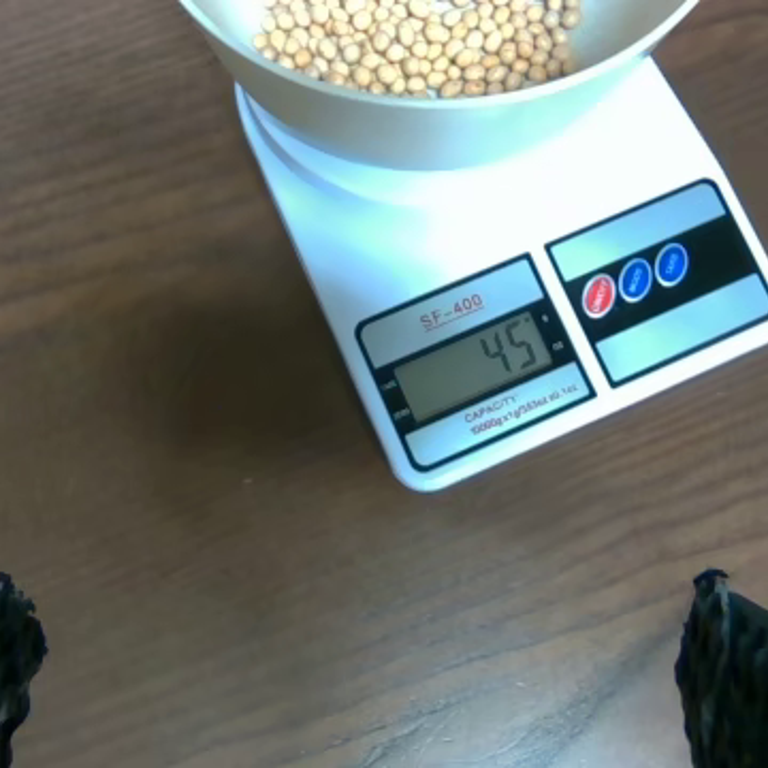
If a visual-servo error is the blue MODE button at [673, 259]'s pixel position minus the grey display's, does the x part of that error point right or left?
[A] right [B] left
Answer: A
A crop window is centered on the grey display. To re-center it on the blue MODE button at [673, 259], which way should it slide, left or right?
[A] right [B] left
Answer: A
